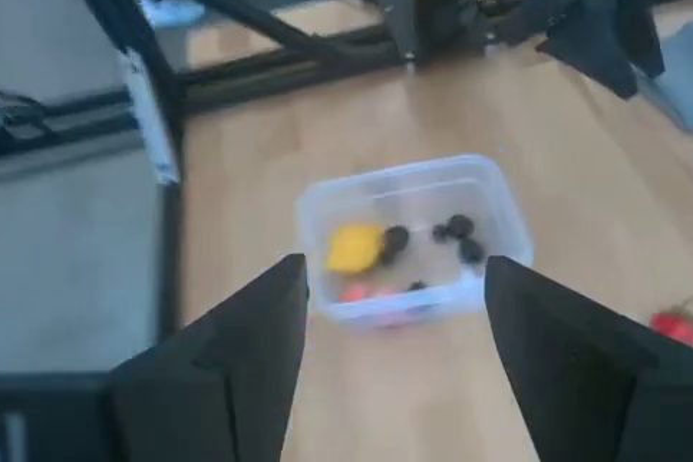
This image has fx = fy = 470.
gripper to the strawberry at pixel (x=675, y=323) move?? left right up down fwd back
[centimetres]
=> right by 23.9 cm / down by 16.0 cm / forward by 21.4 cm
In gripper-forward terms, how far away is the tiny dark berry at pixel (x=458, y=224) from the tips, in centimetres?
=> 32.3 cm
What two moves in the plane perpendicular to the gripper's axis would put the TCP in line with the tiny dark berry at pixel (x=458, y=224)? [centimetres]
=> right by 8.4 cm / down by 12.1 cm
